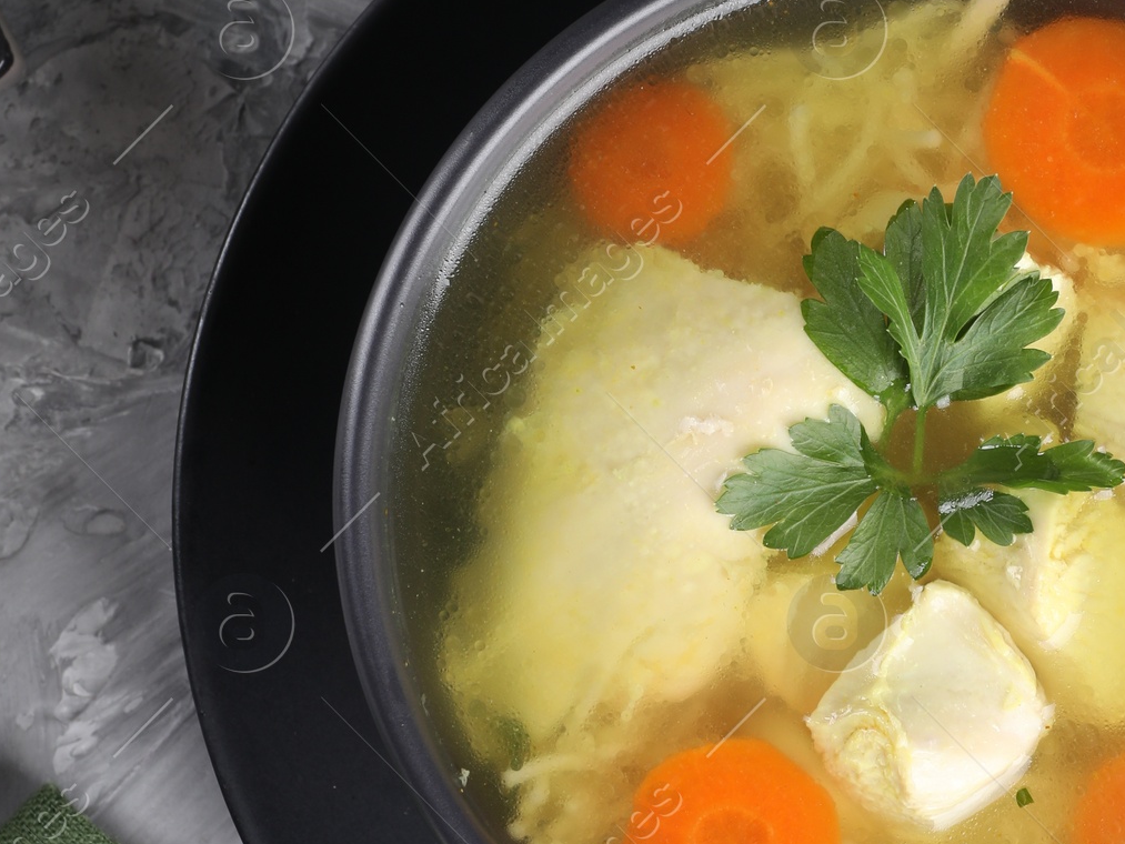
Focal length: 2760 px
What's the actual width across the parsley leaf garnish at pixel (916, 364)? Tell me briefly.
Looks like 2.3 inches.

